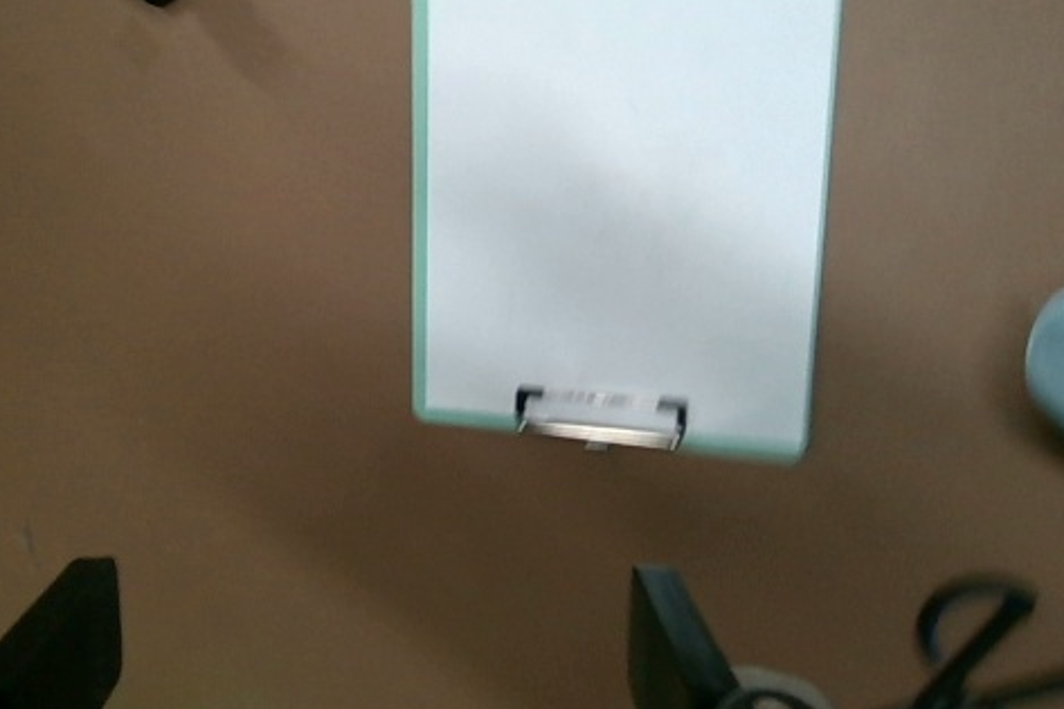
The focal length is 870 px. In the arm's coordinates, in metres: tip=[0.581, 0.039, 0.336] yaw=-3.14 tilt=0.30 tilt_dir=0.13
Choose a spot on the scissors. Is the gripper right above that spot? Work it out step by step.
Scissors: at (945, 698)
Spot straight below the gripper: (595, 285)
Error right in the image ~ 0.191 m
Error up in the image ~ -0.216 m
Image right, in the arm's axes = (cos(yaw), sin(yaw)) = (cos(-3.14), sin(-3.14)) = (-1.000, -0.002)
Image up, in the arm's axes = (-sin(yaw), cos(yaw)) = (0.002, -1.000)
Move = error right * image right + error up * image up = 0.191 * (-1.000, -0.002) + (-0.216) * (0.002, -1.000) = (-0.191, 0.216) m
Target = tip + move = (0.581, 0.039) + (-0.191, 0.216) = (0.390, 0.255) m
Length of the move = sqrt((-0.191)**2 + 0.216**2) = 0.288 m
Lined up (within 0.02 m)? 0.288 >= 0.02, so no
